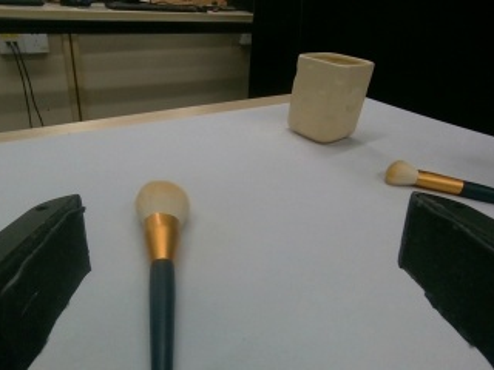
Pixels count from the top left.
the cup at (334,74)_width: 9.6cm
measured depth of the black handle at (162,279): 21.4cm
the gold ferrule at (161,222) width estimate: 2.4cm
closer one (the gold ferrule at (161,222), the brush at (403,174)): The gold ferrule
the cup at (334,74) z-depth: 42.1cm
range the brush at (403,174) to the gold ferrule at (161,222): 28.4cm
